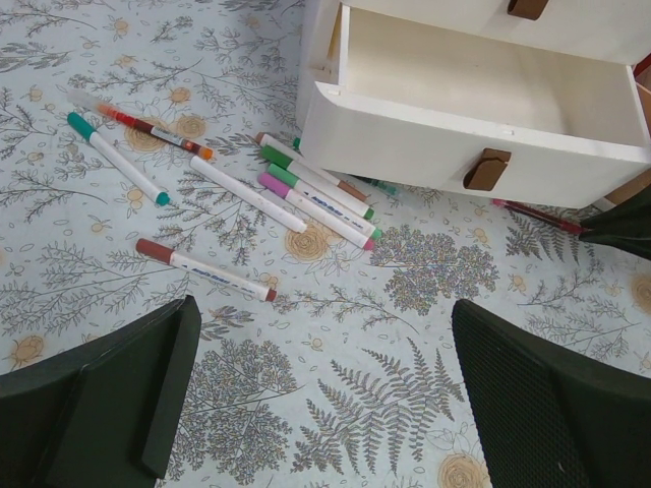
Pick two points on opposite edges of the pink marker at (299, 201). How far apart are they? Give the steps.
Actual size ≈ 12.5 cm
Endpoints: (259, 175), (372, 248)
Size in pixels = √((372 - 259)² + (248 - 175)²) = 135 px
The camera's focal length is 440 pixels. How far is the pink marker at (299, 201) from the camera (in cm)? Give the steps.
Distance from the camera = focal length × actual size / size in pixels = 440 × 12.5 / 135 = 40.7 cm
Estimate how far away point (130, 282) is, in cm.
35.8
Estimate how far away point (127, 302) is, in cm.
35.1
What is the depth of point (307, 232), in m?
0.406
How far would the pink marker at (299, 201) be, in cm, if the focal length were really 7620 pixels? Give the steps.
Distance from the camera = focal length × actual size / size in pixels = 7620 × 12.5 / 135 = 705.6 cm
